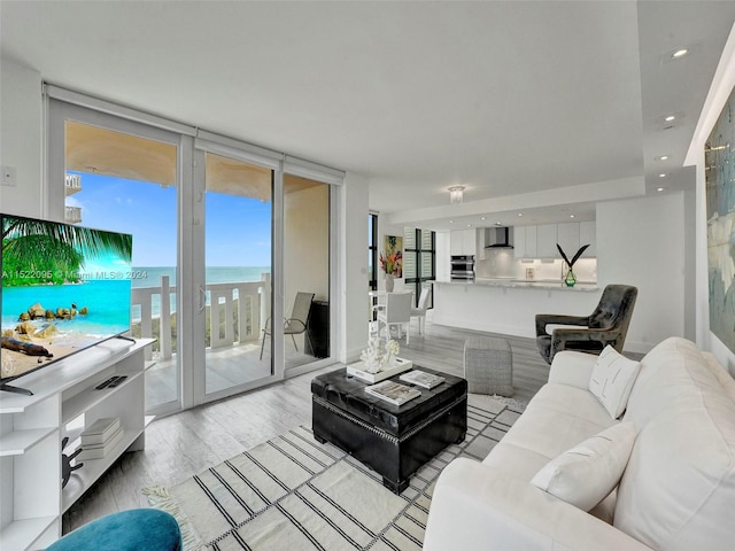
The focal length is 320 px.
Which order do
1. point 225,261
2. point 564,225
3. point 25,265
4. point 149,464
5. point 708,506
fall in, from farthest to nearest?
1. point 564,225
2. point 225,261
3. point 149,464
4. point 25,265
5. point 708,506

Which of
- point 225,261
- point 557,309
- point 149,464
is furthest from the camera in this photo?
point 557,309

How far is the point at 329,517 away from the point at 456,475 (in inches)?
37.9

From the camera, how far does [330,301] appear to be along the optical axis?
424 cm

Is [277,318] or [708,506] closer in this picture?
[708,506]

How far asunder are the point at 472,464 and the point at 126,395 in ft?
7.47

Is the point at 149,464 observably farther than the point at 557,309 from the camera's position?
No

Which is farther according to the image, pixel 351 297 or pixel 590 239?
pixel 590 239

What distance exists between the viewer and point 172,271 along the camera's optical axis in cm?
285

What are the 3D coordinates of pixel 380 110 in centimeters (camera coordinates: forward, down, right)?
(256, -130, 10)

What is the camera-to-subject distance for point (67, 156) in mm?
2332

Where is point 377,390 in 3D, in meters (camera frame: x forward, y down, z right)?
(2.10, 0.75, 0.06)

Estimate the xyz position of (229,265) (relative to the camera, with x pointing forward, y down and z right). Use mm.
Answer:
(3254, -98, -1386)

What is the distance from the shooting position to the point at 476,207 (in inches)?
237

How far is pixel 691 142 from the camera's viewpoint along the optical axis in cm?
272

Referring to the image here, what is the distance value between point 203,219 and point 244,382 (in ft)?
5.43

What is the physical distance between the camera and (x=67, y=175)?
2318 millimetres

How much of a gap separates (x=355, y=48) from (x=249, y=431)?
2728 millimetres

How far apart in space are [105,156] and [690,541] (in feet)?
12.1

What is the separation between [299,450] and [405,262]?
6393mm

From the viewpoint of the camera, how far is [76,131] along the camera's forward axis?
2.40 m

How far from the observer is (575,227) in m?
6.50

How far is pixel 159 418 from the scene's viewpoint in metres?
2.71
